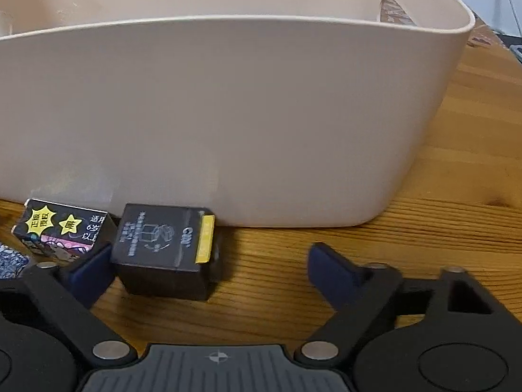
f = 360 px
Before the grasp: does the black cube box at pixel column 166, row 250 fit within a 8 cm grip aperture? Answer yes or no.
Yes.
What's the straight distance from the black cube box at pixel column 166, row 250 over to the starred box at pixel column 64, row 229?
5.8 cm.
